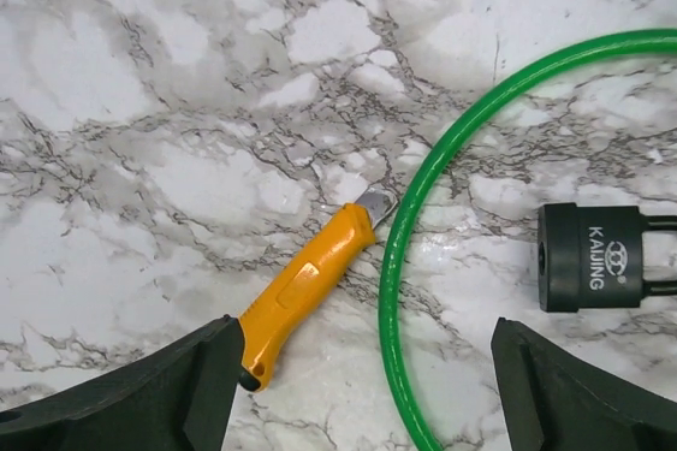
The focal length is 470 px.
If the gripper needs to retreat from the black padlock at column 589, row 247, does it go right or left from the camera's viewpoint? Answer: left
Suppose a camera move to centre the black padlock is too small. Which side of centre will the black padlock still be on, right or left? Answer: right
